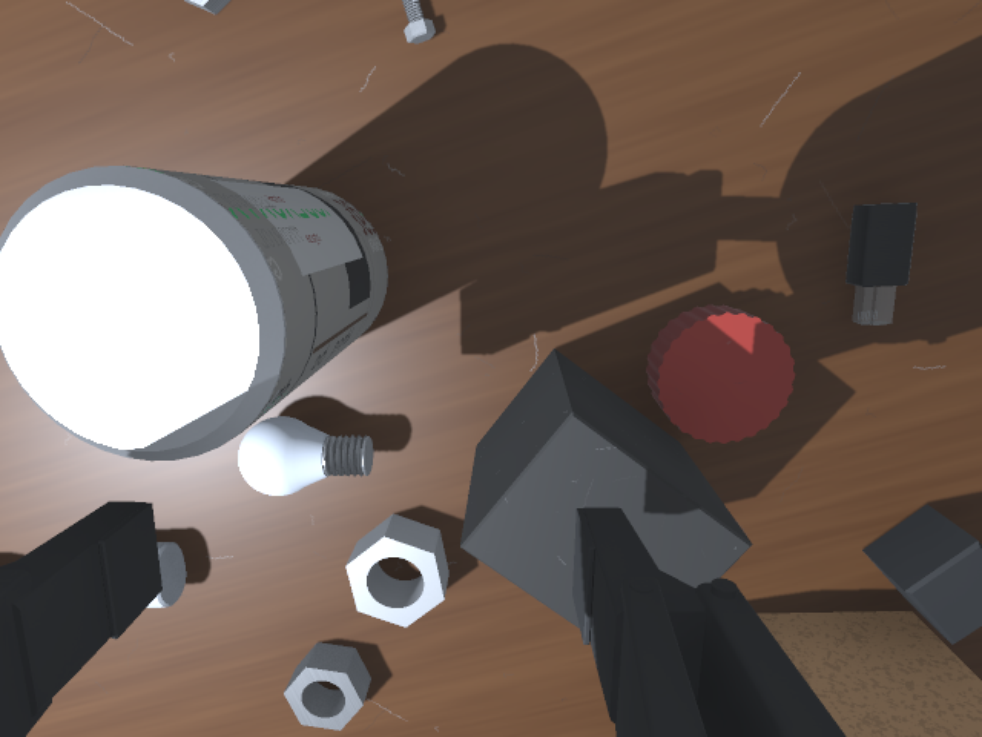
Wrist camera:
- how far in front of the tool tip is the plug at x=879, y=258, along the approach
Use a full sentence.
- The forward distance from the fingertips along the approach axis to the plug at x=879, y=258 is 9.2 cm.
- how far in front of the tool tip is the cap, along the approach
Use a full sentence.
- The forward distance from the fingertips along the approach axis to the cap is 8.8 cm.
- how far in front of the tool tip is the block at x=935, y=570, along the approach
Use a full sentence.
- The forward distance from the fingertips along the approach axis to the block at x=935, y=570 is 7.6 cm.
- how far in front of the tool tip is the nut at x=322, y=699, along the approach
Use a full sentence.
- The forward distance from the fingertips along the approach axis to the nut at x=322, y=699 is 11.3 cm.
- how far in front of the tool tip is the box at x=593, y=465, along the approach
Use a full sentence.
- The forward distance from the fingertips along the approach axis to the box at x=593, y=465 is 2.7 cm.
- how far in front of the tool tip is the bulb, along the approach
Use a full sentence.
- The forward distance from the fingertips along the approach axis to the bulb is 8.9 cm.
- The box at x=593, y=465 sideways from the fingers: how far? Use a full sentence.
- The lateral offset of the box at x=593, y=465 from the gripper fingertips is 6.0 cm to the right.
- You're looking through the wrist camera. How would you move to aim straight at the nut at x=322, y=699? Use a full sentence.
- Lining the jaws up with the nut at x=322, y=699 requires a translation of 5.0 cm to the left and 14.3 cm down.
